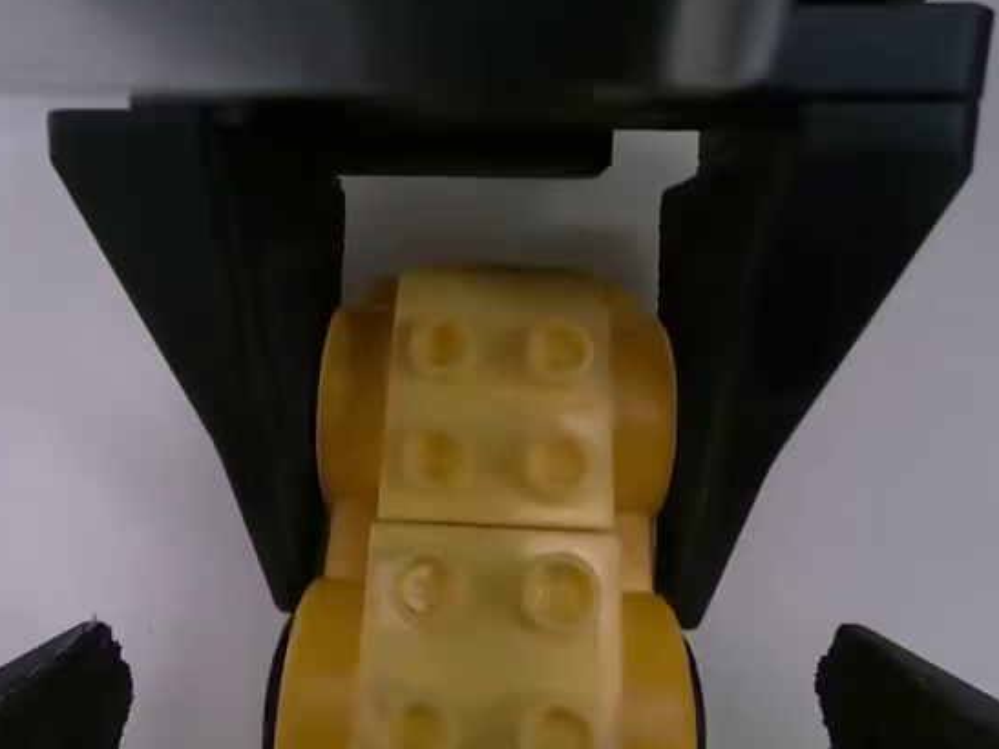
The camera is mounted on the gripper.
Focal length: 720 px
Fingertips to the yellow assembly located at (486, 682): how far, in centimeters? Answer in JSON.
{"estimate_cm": 1.1}
